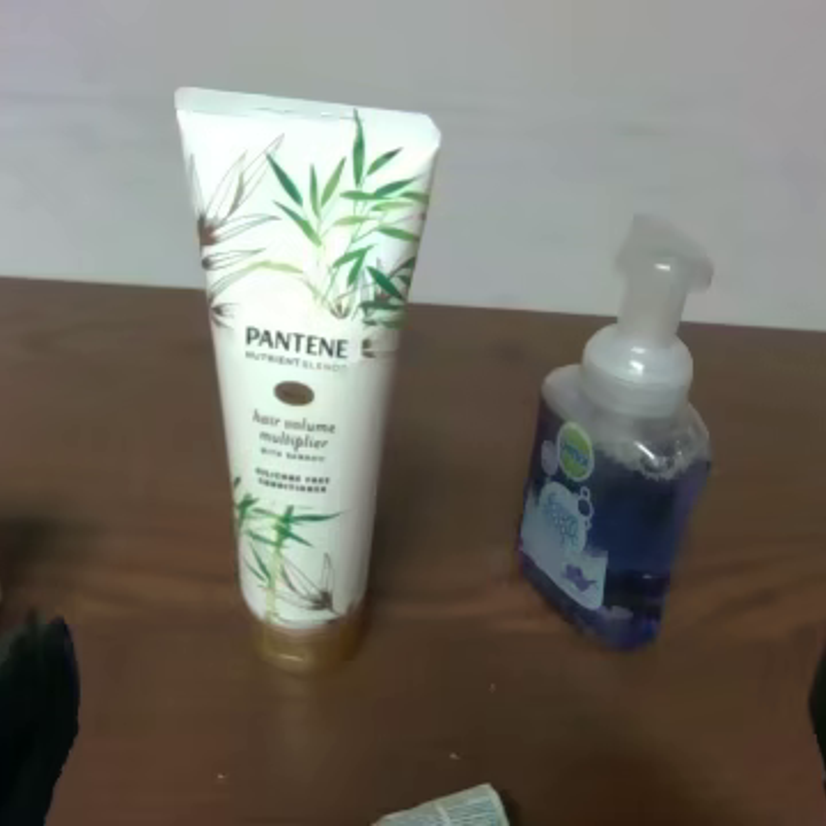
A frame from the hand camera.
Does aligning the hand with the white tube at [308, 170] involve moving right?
No

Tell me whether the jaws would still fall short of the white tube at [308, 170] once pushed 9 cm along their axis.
Yes

